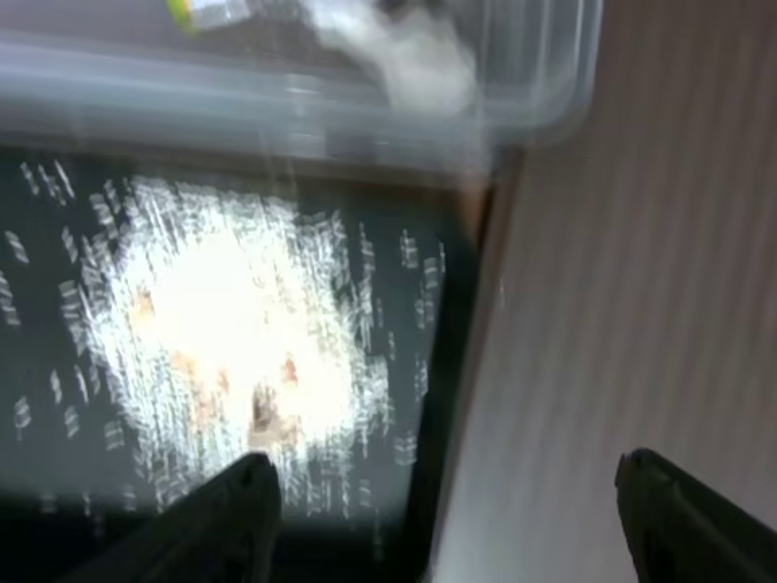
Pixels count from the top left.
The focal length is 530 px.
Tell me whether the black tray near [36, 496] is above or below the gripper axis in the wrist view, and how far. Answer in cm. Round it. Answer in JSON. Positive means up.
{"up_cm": -13}
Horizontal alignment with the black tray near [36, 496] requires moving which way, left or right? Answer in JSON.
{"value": "left"}
